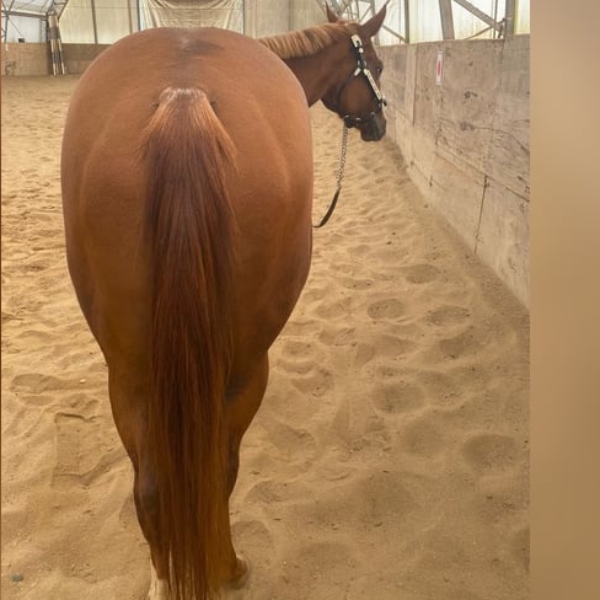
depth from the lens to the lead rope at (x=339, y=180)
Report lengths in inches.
Its depth is about 120.0 inches.
